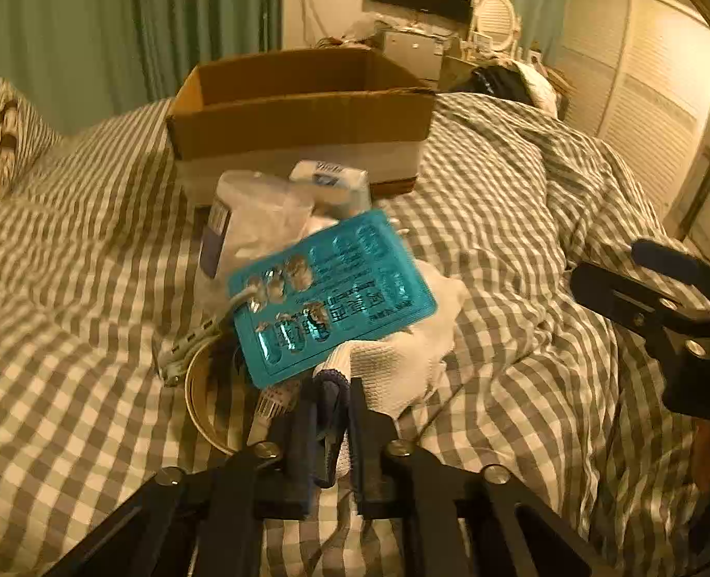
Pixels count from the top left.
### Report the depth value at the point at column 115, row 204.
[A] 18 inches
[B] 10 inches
B

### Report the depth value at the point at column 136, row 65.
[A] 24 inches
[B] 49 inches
B

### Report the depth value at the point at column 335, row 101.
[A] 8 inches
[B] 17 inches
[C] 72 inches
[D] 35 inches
A

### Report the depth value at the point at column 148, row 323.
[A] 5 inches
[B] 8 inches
B

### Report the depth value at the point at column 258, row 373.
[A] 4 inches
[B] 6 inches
B

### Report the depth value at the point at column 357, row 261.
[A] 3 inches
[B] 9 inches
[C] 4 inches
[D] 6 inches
D

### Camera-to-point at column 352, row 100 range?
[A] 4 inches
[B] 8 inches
B

